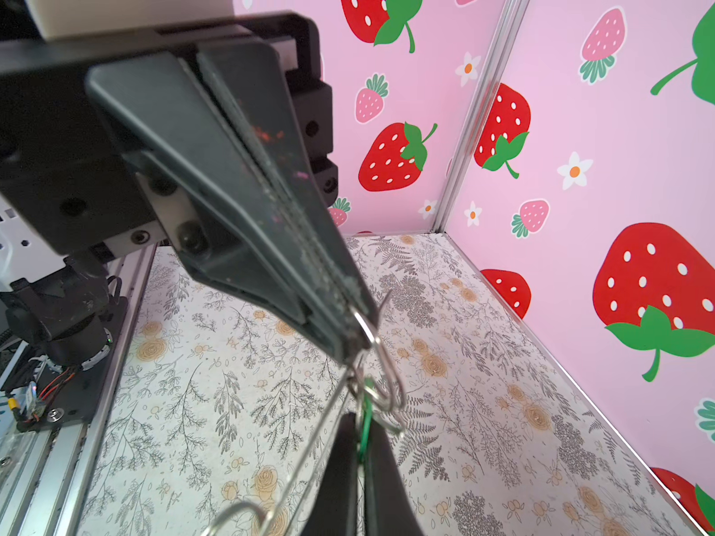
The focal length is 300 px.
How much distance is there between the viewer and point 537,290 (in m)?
0.636

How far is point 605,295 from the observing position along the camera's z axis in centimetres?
51.4

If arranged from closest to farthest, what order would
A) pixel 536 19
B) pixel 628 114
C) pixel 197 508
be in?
pixel 197 508 → pixel 628 114 → pixel 536 19

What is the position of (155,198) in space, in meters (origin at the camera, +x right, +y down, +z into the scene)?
(-0.057, -0.019, 0.085)

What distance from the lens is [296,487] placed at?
36.7 cm

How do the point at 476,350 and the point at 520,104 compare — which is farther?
the point at 520,104

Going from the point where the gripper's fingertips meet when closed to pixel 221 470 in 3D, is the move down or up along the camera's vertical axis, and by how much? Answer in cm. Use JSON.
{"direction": "down", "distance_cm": 17.8}

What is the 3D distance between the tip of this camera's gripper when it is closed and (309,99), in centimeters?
11.2

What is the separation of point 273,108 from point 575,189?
0.644 metres

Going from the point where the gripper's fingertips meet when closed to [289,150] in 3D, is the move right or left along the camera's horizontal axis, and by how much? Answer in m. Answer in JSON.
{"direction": "left", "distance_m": 0.016}

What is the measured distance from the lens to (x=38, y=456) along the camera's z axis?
0.348 meters

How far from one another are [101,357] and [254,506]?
0.292 m

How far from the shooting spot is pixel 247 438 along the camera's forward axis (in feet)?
1.299

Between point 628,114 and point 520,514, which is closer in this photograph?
point 520,514

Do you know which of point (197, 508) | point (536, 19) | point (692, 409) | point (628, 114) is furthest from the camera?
point (536, 19)

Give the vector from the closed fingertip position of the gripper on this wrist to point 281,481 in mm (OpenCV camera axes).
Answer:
(-92, 193, 273)

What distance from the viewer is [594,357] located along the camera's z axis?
0.536 metres

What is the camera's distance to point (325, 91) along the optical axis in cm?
11.6

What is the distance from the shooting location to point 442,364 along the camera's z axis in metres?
0.531

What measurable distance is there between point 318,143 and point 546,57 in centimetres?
68.1

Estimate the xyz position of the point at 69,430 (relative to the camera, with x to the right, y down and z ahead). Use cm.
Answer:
(-34.8, 18.4, 37.2)

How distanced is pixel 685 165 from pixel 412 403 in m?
0.498

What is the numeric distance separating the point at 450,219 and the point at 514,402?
51.5 centimetres

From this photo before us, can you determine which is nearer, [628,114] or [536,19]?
[628,114]

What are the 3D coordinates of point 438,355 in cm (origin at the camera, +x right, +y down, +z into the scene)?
(14.5, 14.7, 54.2)

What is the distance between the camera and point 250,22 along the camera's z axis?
0.100 metres

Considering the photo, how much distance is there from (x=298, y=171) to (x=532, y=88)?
73.4 cm
